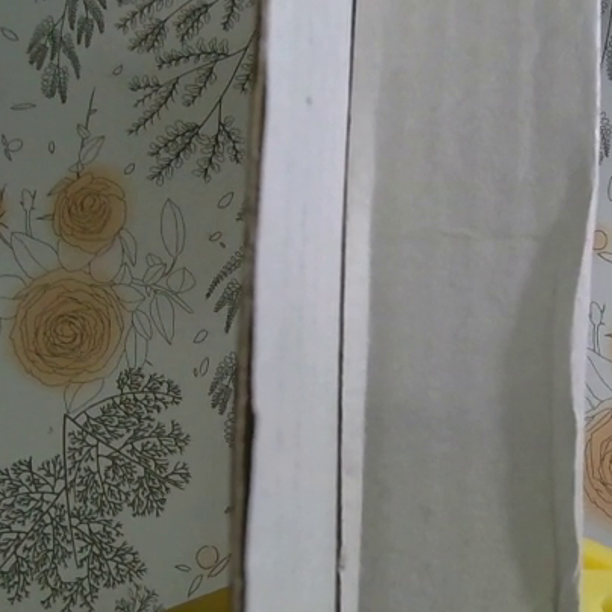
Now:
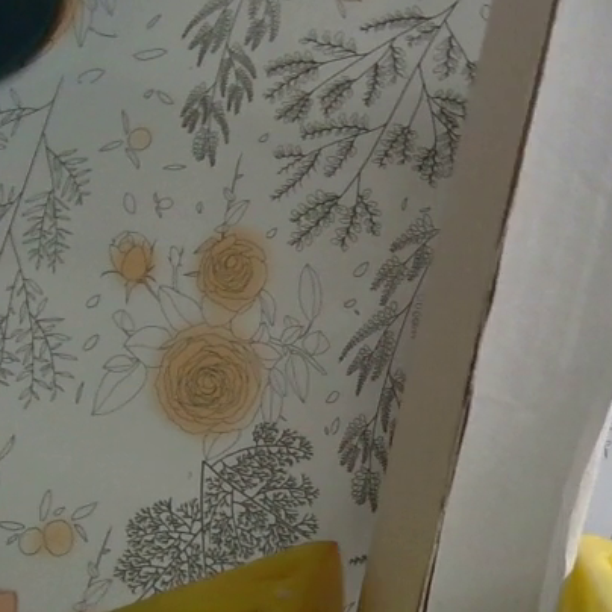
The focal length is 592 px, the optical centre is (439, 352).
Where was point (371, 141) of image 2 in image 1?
[232, 66]
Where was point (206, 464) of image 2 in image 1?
[68, 417]
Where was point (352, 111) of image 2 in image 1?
[210, 36]
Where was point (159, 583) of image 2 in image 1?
[21, 550]
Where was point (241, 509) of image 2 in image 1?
[107, 463]
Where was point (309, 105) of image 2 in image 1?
[165, 33]
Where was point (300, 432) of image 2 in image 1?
[167, 376]
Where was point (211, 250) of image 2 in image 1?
[66, 191]
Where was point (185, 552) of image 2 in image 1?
[48, 513]
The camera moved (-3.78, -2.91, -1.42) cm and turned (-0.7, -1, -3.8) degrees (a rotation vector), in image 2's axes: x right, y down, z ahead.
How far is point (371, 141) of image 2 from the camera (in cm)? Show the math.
Same point in image 1: (232, 66)
Lens distortion: small
Corrected for the turn = (232, 66) rotated by (0.7, 1, 3.8) degrees = (262, 46)
Shift in x = 262 − 371 = -109 px
Pixels from centre = 262 − 439 = -177 px
Depth = (focal length × move right − pixels from centre × move ahead) ÷ shift = (592 × (-3.78) − (-177) × (-1.42)) ÷ (-109) = (-2237.76 − 251.34) ÷ (-109) = -2489.1 ÷ (-109) = 22.8 cm
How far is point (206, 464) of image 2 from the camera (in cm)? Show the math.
Same point in image 1: (68, 417)
Lens distortion: small
Corrected for the turn = (68, 417) rotated by (0.7, 1, 3.8) degrees = (79, 385)
Shift in x = 79 − 206 = -127 px
Pixels from centre = 79 − 439 = -360 px
Depth = (focal length × move right − pixels from centre × move ahead) ÷ shift = (592 × (-3.78) − (-360) × (-1.42)) ÷ (-127) = (-2237.76 − 511.2) ÷ (-127) = -2748.96 ÷ (-127) = 21.6 cm
